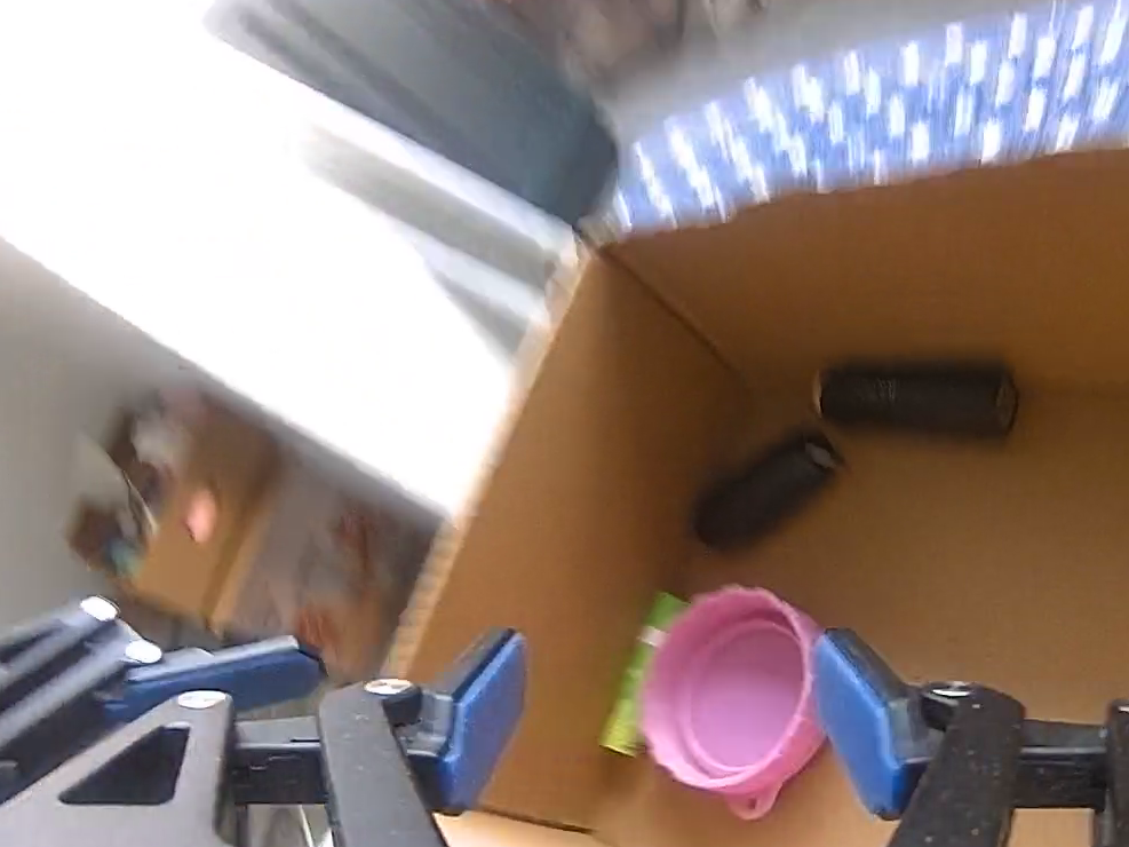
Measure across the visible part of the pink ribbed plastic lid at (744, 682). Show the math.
Physical span ≈ 7.6 cm
Endpoints: (687, 787), (788, 603)
Apparent span = √((788 − 687)² + (787 − 603)²) = 210 px
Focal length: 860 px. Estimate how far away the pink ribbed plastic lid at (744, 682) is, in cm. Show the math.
Distance from the camera = focal length × physical span ÷ apparent span = 860 × 7.6 ÷ 210 = 31.1 cm
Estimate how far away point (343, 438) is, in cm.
117.9
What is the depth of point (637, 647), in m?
0.36
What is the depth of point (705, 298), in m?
0.34
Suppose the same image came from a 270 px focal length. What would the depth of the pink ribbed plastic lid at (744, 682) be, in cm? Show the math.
Distance from the camera = focal length × physical span ÷ apparent span = 270 × 7.6 ÷ 210 = 9.8 cm
